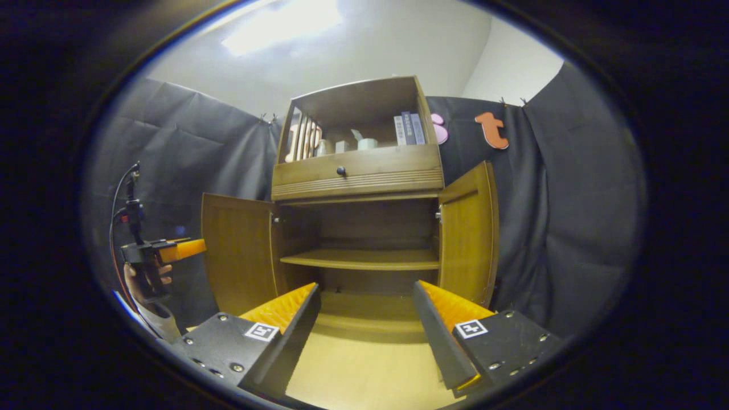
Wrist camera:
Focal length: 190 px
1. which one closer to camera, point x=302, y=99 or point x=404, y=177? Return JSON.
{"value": "point x=404, y=177"}
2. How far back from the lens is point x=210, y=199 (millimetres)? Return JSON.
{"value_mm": 292}
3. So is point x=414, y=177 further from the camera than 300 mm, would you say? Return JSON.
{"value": true}
